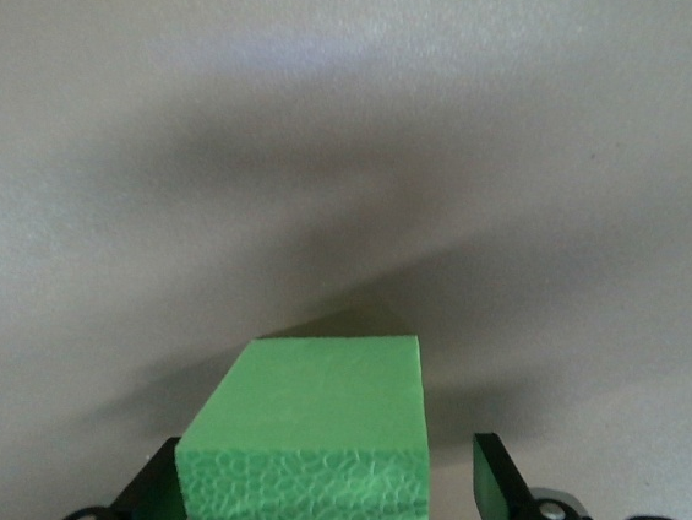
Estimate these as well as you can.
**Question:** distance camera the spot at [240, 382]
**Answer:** Around 5.6 inches.

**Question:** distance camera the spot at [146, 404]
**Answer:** Around 7.1 inches.

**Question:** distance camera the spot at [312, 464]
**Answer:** Around 4.4 inches.

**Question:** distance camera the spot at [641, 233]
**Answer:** Around 5.8 inches.

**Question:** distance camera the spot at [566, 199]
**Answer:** Around 5.7 inches.

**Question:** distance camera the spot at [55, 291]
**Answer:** Around 6.6 inches.

